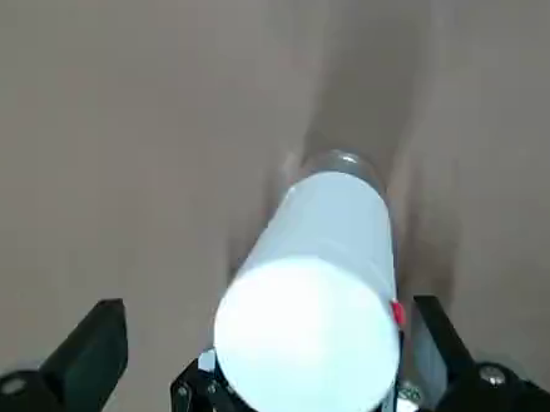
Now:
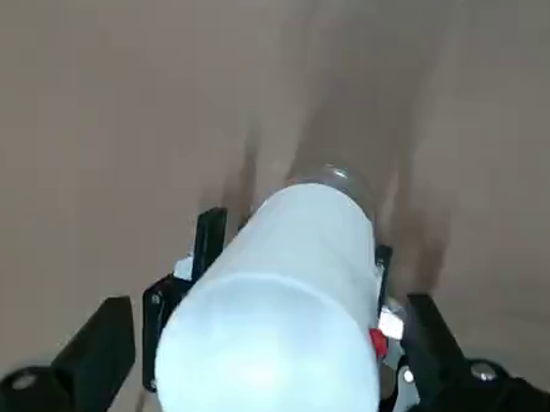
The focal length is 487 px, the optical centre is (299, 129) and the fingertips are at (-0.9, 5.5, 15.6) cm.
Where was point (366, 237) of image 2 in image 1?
[382, 217]
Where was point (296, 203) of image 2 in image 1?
[315, 190]
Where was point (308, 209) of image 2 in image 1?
[327, 195]
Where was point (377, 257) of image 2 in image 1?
[392, 245]
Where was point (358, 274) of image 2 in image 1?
[377, 253]
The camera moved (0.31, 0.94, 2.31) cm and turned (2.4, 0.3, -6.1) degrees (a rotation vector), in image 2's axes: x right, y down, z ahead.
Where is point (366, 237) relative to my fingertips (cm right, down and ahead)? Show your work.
In image 1: (382, 217)
Lens distortion: small
Without the rotation = (382, 217) rotated by (-2.4, -0.3, 6.1) degrees = (369, 246)
Parallax in y = 246 − 237 = 9 px, too small to triangulate
Estimated depth ≈ 18.7 cm
Right of the camera = (x − centre x) × depth ÷ focal length = (366 − 299) × 18.7 ÷ 487 = 2.6 cm
Down from the camera = (y − centre y) × depth ÷ focal length = (237 − 129) × 18.7 ÷ 487 = 4.1 cm
From the fingertips = (right, down, depth) − fingertips = (2.6, 4.1, 18.7) − (-0.9, 5.5, 15.6) = (3.5, -1.4, 3.1) cm
If I closed now, would that point be between the fingertips? no
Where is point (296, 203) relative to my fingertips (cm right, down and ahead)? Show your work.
In image 1: (315, 190)
Lens distortion: small
Without the rotation = (315, 190) rotated by (-2.4, -0.3, 6.1) degrees = (305, 212)
Parallax in x = 305 − 296 = 9 px, too small to triangulate
Estimated depth ≈ 17.9 cm
Right of the camera = (x − centre x) × depth ÷ focal length = (296 − 299) × 17.9 ÷ 487 = -0.1 cm
Down from the camera = (y − centre y) × depth ÷ focal length = (203 − 129) × 17.9 ÷ 487 = 2.7 cm
From the fingertips = (right, down, depth) − fingertips = (-0.1, 2.7, 17.9) − (-0.9, 5.5, 15.6) = (0.8, -2.8, 2.3) cm
If I closed now, would that point be between the fingertips? no
